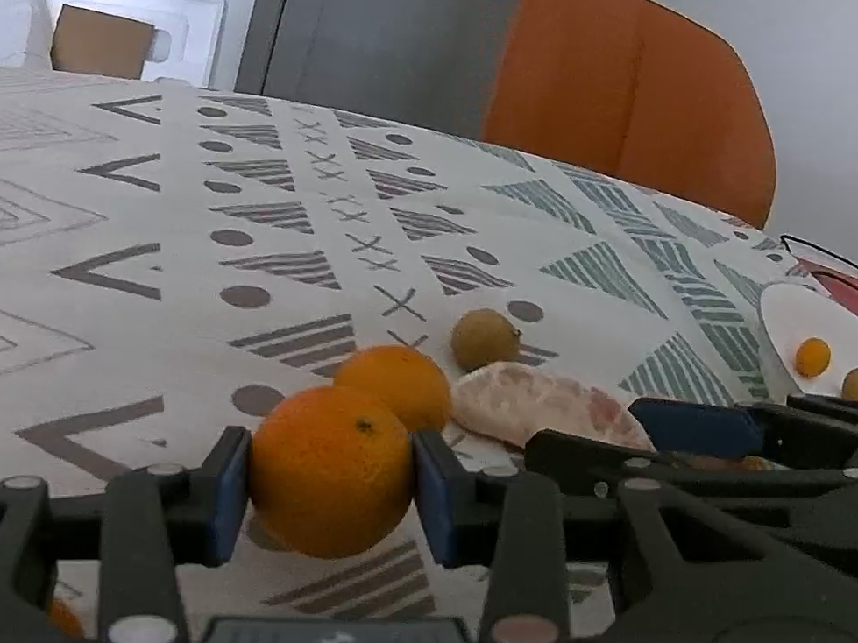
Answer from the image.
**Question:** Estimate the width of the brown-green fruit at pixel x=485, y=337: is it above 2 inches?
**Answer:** No.

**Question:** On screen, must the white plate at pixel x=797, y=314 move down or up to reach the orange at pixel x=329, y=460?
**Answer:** Down.

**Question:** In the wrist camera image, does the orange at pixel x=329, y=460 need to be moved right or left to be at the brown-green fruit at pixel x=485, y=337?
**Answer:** Right.

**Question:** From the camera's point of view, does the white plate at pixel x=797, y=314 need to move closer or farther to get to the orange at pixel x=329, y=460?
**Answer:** Closer.

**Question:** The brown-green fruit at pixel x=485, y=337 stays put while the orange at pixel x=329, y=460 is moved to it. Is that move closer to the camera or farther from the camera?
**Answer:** Farther.

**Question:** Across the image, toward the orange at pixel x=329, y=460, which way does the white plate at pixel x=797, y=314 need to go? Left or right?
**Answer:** Left.

